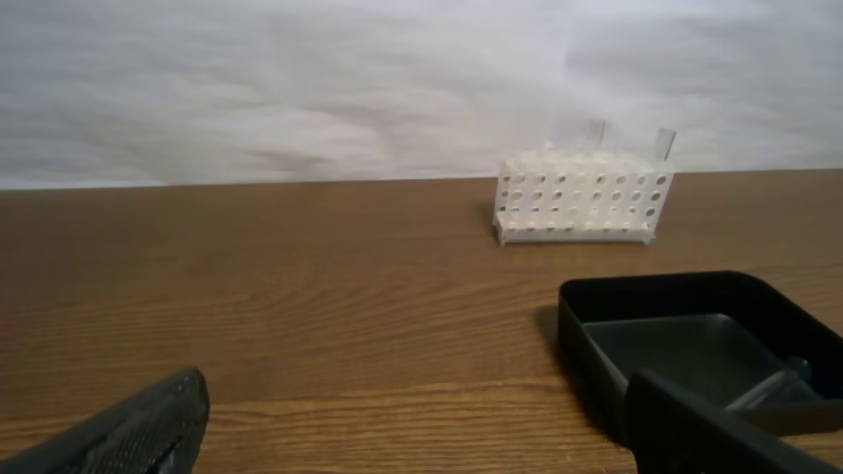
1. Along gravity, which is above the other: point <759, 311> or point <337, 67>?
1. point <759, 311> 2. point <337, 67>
2
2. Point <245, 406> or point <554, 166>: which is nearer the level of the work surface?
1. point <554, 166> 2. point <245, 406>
2
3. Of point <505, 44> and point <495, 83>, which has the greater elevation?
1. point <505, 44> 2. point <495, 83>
1
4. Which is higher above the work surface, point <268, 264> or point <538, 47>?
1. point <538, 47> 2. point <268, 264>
1
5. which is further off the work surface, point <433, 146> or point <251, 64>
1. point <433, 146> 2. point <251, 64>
2
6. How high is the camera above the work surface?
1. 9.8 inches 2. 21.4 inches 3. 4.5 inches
1
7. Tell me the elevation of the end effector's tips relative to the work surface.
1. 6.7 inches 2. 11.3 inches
1
